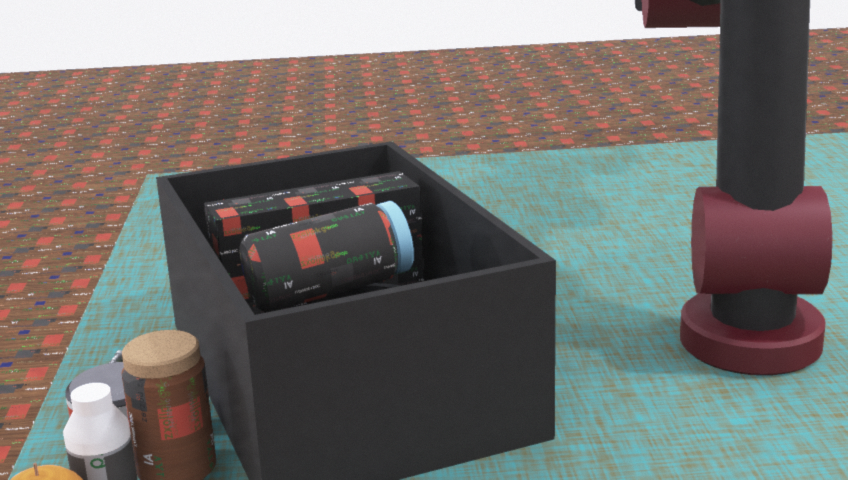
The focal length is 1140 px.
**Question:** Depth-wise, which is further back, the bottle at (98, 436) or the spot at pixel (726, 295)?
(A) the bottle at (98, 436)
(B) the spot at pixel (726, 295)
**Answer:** (B) the spot at pixel (726, 295)

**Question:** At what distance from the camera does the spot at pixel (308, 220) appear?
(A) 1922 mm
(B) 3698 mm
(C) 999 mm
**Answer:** (C) 999 mm

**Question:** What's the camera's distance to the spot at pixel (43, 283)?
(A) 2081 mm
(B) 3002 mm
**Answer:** (B) 3002 mm

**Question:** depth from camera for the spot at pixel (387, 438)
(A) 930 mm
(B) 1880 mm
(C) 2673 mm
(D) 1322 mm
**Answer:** (A) 930 mm

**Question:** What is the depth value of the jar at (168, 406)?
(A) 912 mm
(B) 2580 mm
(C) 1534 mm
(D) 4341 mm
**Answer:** (A) 912 mm

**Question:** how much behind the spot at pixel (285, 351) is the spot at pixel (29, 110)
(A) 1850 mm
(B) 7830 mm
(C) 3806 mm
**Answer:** (C) 3806 mm

